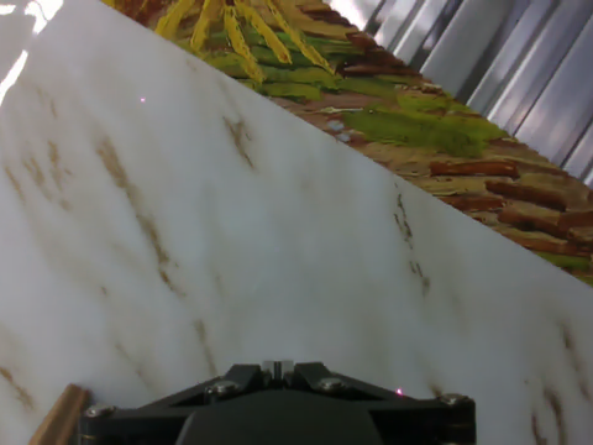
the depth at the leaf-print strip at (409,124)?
About 39.4 cm

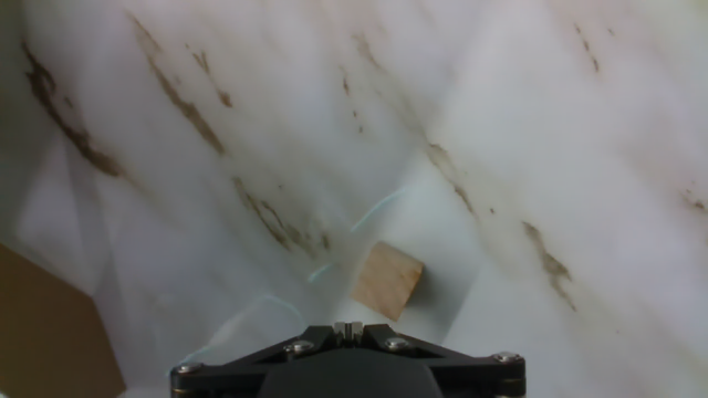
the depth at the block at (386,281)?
About 27.1 cm

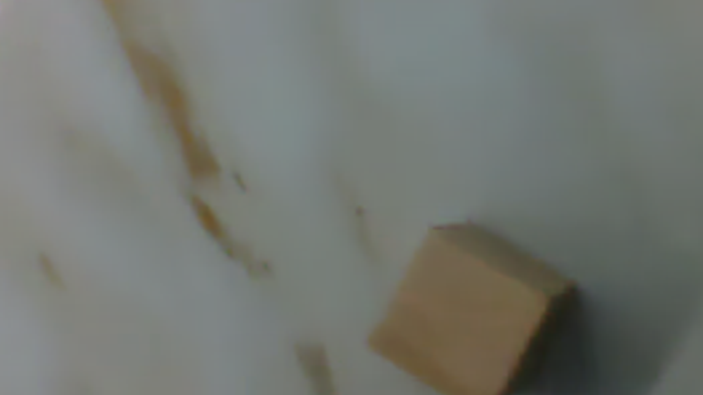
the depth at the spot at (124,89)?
About 31.3 cm

